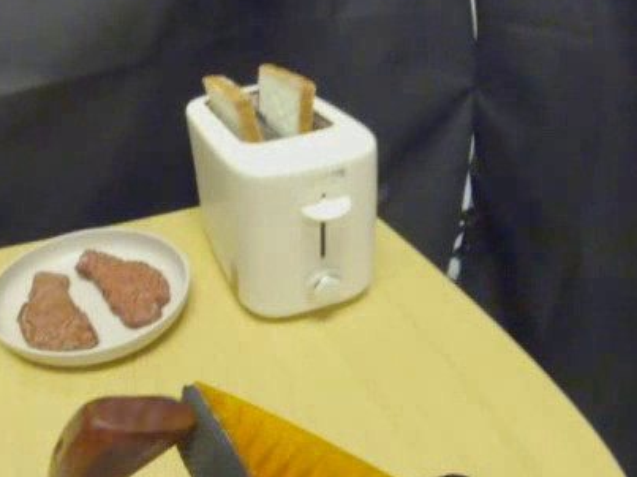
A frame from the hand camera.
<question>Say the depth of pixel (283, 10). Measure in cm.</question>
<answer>About 66.3 centimetres.</answer>
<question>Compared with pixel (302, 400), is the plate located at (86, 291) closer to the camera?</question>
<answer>Nope.</answer>
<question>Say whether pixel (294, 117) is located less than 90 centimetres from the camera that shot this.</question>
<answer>Yep.</answer>
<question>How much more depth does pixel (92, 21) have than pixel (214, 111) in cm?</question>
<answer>About 7.2 centimetres.</answer>
